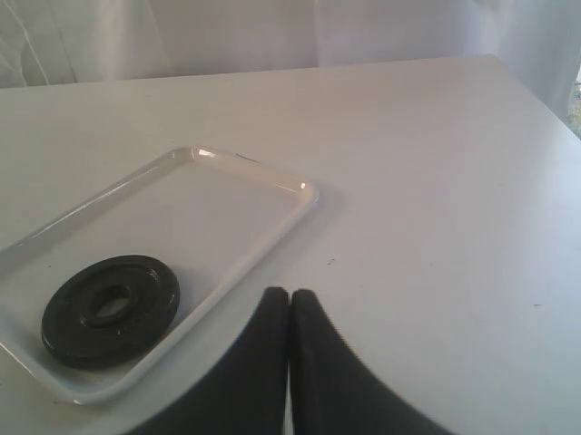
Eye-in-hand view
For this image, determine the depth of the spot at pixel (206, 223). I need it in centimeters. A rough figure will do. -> 43
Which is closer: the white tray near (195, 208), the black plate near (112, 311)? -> black plate
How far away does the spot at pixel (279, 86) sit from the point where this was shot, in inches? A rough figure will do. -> 27
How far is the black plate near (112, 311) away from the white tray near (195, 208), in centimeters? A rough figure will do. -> 14
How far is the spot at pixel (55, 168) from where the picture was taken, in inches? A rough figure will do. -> 22
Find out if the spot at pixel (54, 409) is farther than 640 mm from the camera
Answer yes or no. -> No.
